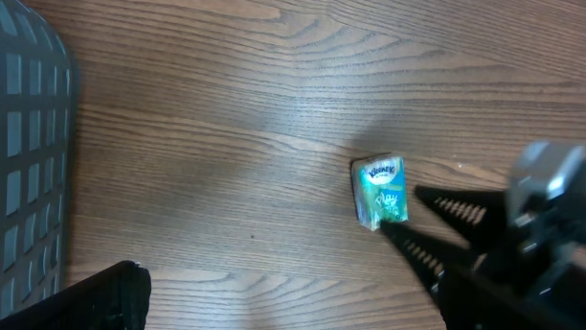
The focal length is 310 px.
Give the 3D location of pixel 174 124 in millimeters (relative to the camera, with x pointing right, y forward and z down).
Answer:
(-119, 311, -41)

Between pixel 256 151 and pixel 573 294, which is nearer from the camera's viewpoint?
pixel 573 294

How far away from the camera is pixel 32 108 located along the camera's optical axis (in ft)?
0.67

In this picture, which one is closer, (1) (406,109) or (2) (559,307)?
(2) (559,307)

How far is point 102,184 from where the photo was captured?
310 mm

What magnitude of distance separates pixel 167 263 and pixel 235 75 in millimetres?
213

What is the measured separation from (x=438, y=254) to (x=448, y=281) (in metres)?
0.14

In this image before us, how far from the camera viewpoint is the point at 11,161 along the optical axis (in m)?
0.19

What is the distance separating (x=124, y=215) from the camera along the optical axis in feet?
1.05

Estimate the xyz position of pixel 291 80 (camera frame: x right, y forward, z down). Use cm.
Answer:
(-0.1, 32.2, -8.7)

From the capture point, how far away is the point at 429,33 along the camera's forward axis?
0.34m

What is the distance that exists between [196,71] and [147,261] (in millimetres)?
207

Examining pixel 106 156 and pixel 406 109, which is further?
pixel 406 109

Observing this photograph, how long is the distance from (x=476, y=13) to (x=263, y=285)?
1.267 feet

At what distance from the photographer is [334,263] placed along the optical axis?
368 millimetres

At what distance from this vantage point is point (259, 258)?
1.155ft

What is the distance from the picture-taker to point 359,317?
15.27 inches

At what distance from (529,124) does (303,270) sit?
32.7 cm

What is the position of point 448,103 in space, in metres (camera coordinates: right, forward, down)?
(0.178, 0.355, -0.071)

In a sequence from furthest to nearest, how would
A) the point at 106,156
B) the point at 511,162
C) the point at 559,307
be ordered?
1. the point at 511,162
2. the point at 106,156
3. the point at 559,307

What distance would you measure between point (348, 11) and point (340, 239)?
24.8 cm

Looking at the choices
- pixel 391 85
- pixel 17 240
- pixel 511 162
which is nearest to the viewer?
pixel 17 240

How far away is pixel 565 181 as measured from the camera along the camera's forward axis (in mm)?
158
